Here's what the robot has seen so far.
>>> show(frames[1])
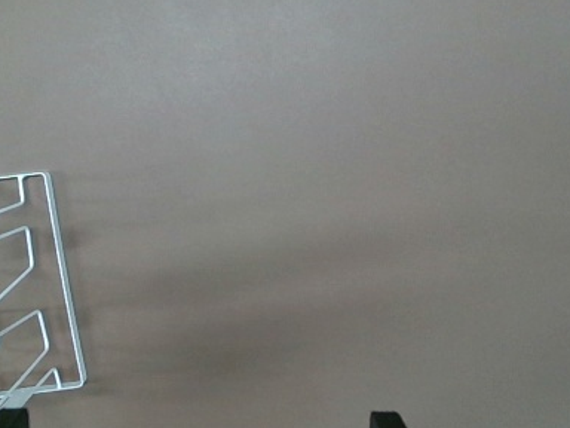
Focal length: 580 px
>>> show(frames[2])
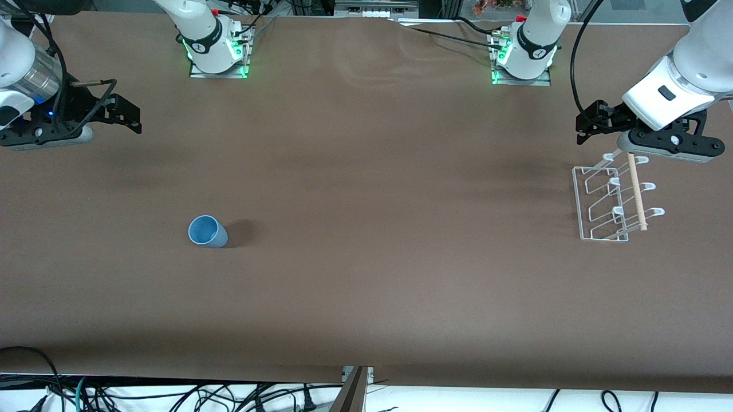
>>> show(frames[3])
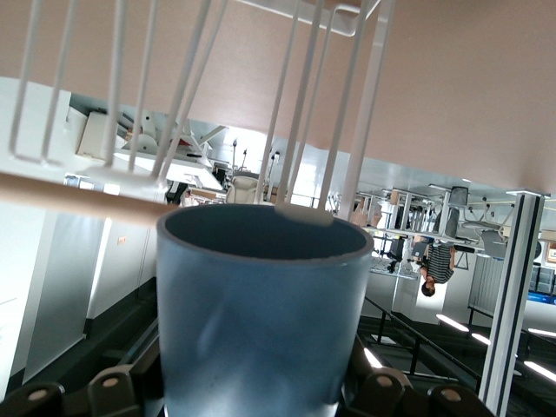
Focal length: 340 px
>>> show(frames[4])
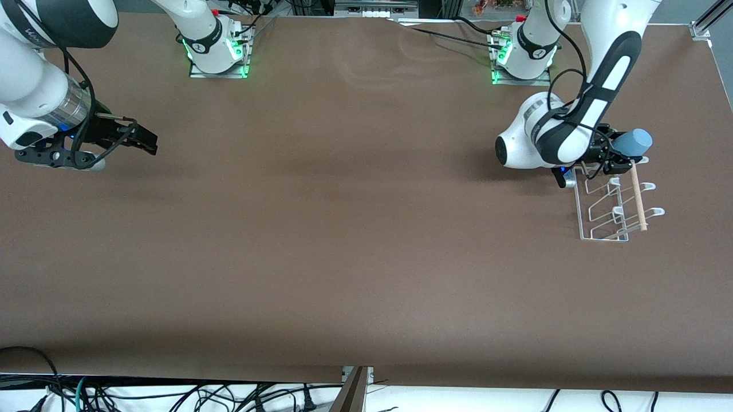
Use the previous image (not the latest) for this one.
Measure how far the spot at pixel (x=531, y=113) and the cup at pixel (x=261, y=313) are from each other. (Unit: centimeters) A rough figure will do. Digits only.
38

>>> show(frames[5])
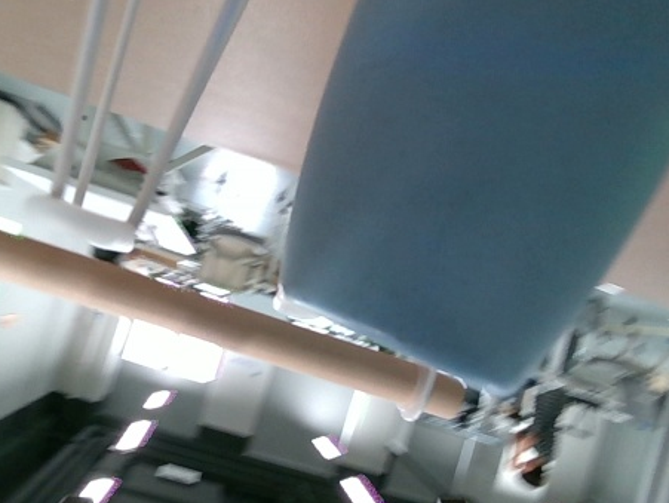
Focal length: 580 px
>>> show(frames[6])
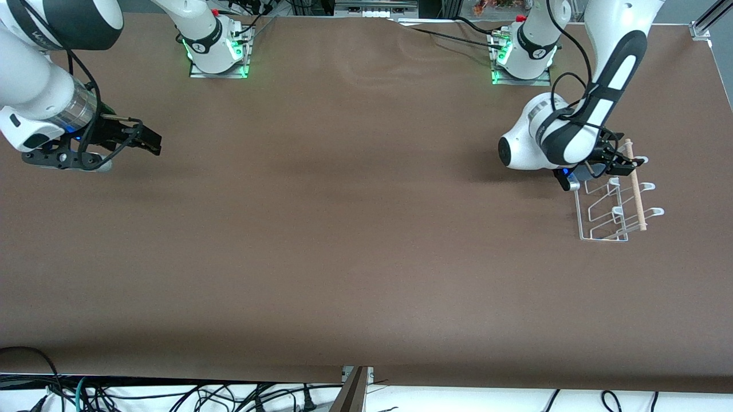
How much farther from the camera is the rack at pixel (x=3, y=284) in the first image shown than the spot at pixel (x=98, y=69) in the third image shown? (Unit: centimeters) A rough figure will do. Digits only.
12

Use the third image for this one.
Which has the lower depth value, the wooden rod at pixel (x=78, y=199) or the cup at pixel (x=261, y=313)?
cup

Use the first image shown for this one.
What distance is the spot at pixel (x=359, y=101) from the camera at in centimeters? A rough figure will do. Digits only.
56

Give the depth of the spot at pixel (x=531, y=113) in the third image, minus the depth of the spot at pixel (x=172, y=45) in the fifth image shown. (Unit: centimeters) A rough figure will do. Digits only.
-6

